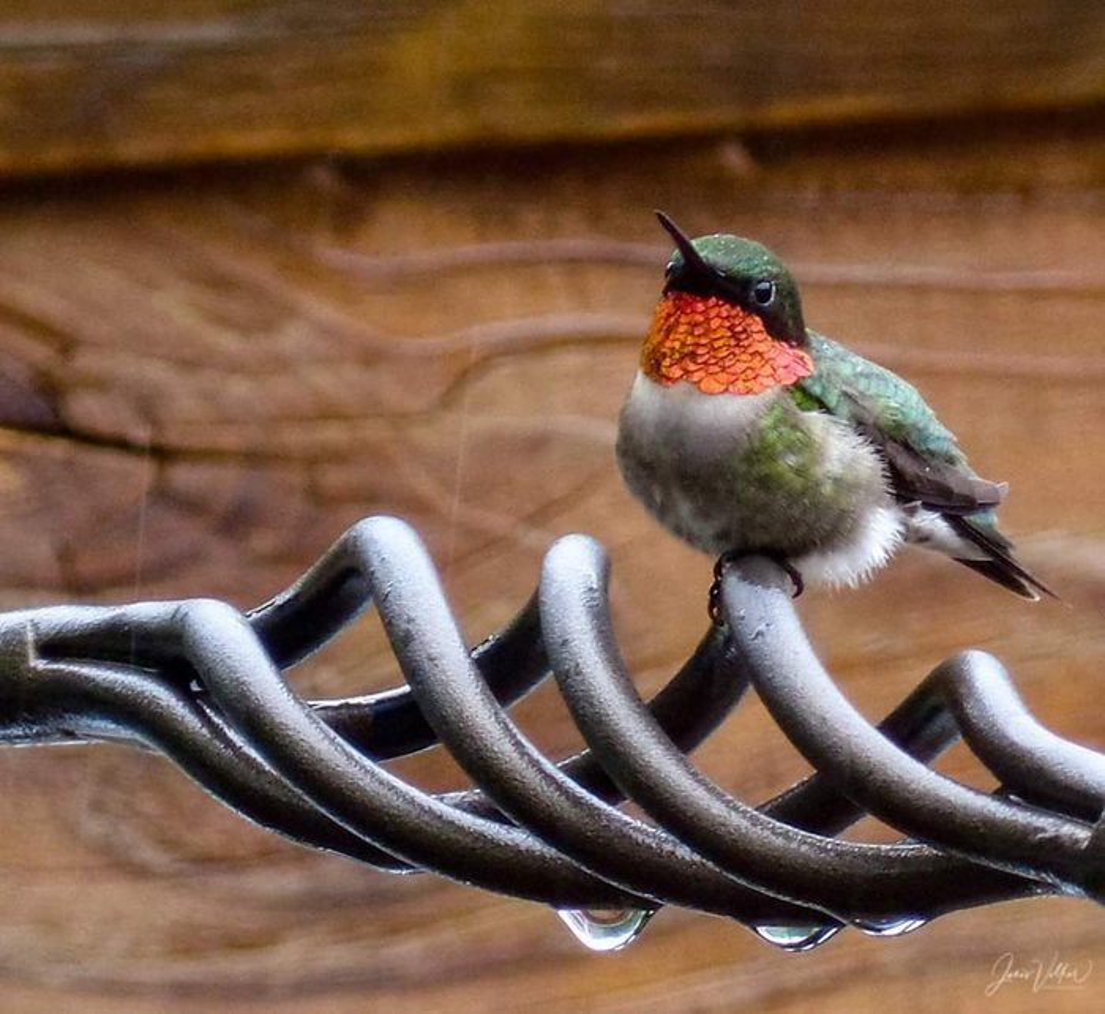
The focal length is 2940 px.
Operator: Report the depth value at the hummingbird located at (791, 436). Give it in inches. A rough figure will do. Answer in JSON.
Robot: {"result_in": 15}
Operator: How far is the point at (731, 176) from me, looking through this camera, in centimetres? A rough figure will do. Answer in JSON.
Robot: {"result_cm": 39}
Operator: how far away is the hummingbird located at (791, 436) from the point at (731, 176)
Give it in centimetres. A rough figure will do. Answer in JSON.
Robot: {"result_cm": 4}
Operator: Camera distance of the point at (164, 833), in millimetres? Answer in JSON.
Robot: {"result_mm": 388}
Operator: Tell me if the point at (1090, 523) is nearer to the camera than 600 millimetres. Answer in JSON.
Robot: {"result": true}
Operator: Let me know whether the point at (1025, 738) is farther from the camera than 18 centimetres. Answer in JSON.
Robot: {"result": true}
